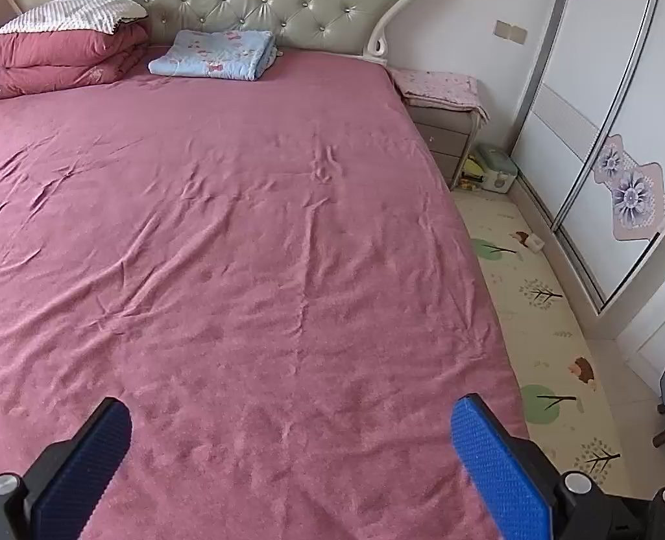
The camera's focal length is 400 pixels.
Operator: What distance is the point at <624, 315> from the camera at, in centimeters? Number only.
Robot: 137.7
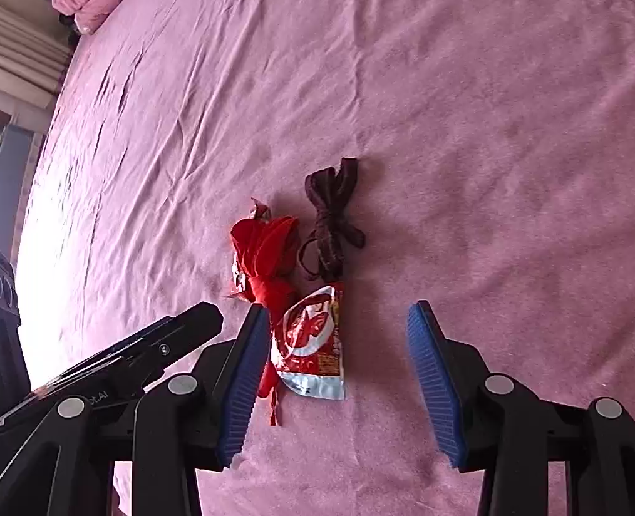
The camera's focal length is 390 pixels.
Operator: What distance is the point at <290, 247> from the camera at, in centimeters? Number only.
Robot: 35.9
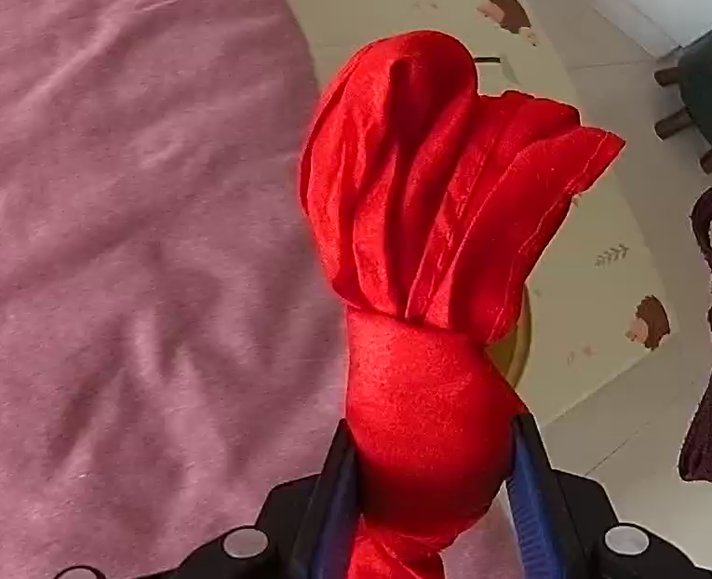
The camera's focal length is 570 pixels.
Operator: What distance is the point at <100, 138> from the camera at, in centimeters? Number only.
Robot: 27.9
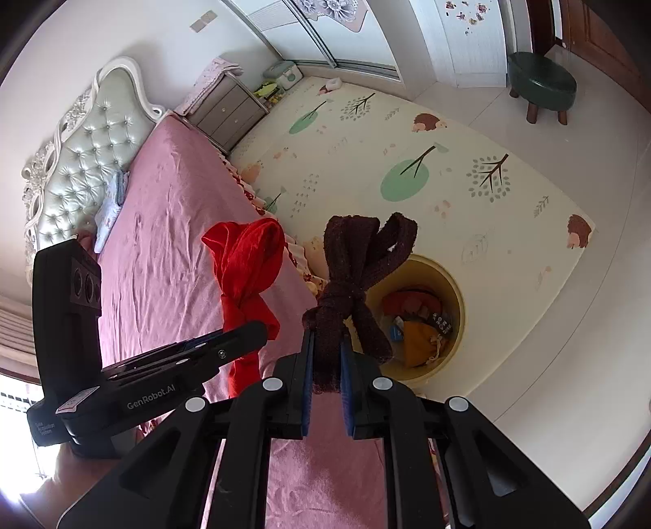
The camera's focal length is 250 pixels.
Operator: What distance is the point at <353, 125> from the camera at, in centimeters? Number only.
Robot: 105.3
